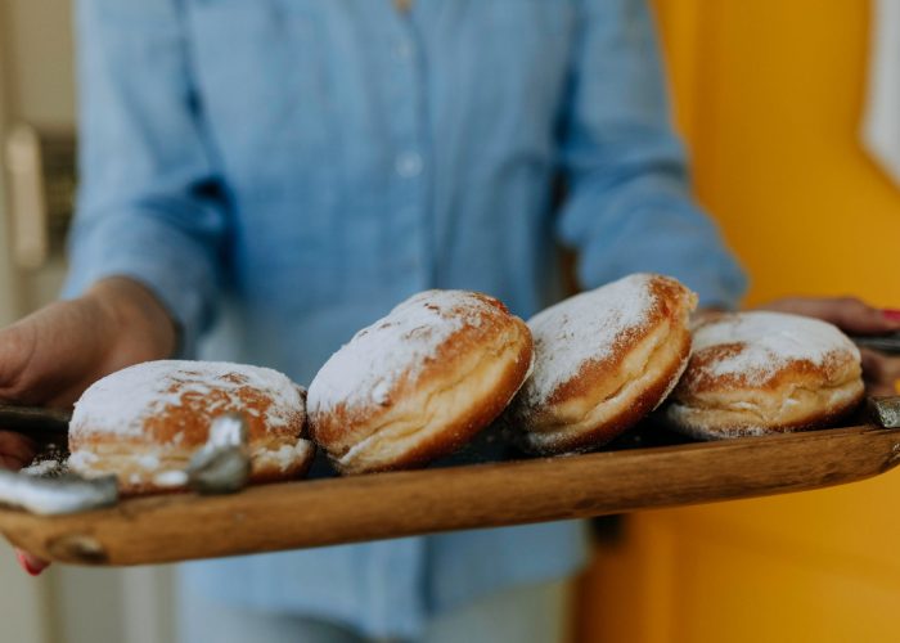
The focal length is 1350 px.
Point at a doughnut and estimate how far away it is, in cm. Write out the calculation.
Position in the image: (181, 419)
Edge pixels: (71, 430), (305, 414)
Apparent span = √((305 - 71)² + (430 - 414)²) = 235 px
Actual span ≈ 9.0 cm
Distance = focal length · actual span / apparent span = 1350 · 9.0 / 235 = 51.7 cm
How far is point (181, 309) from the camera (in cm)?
74.0
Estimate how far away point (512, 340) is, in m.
0.548
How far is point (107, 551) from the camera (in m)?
0.471
